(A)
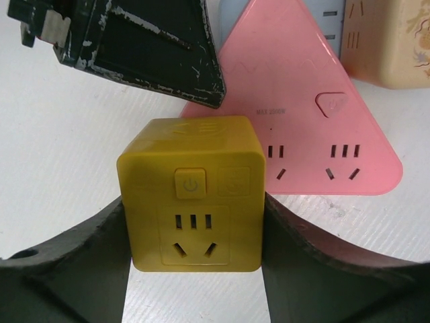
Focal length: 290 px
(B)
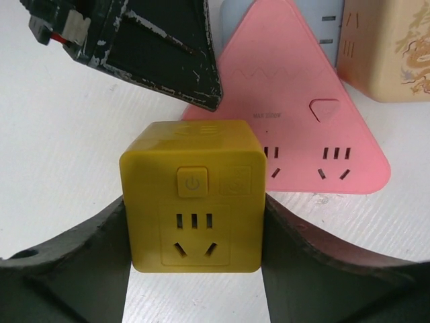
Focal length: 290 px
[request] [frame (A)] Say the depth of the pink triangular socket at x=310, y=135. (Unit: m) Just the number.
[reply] 0.177
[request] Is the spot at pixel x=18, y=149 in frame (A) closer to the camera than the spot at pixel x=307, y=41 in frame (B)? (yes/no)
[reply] no
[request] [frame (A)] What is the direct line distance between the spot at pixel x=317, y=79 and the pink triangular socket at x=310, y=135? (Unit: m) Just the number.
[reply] 0.032
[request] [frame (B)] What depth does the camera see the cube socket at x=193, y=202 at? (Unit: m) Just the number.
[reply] 0.115
